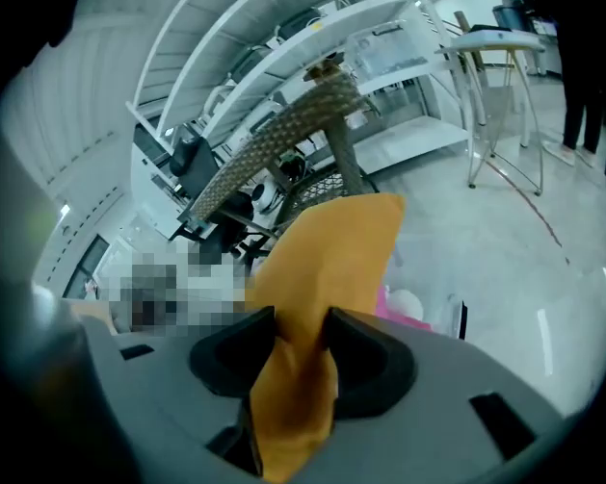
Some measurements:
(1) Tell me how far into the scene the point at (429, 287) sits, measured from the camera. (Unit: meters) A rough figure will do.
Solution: 0.43
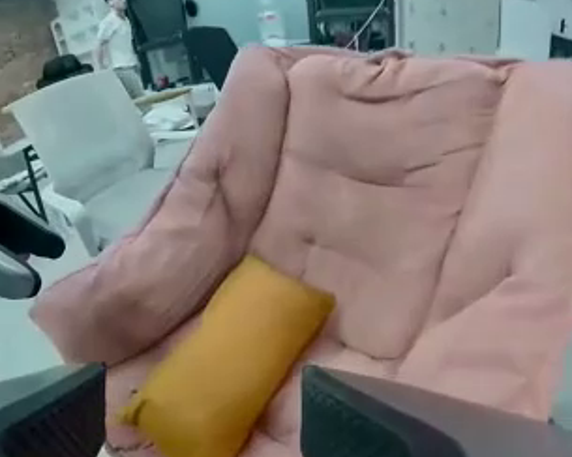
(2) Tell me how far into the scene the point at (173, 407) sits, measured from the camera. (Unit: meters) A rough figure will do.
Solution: 0.32
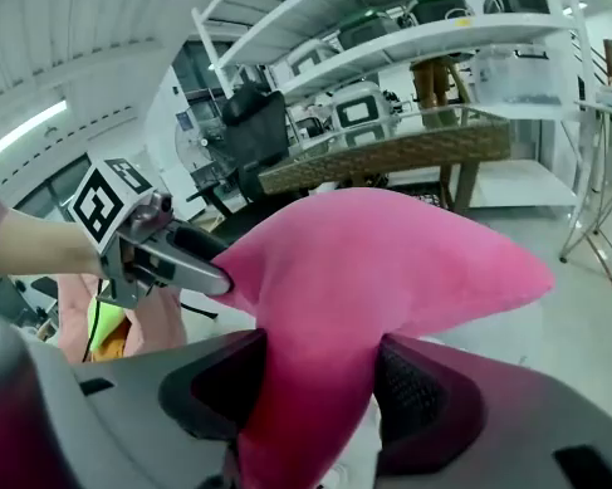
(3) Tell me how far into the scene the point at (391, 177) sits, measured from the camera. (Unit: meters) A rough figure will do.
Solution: 1.33
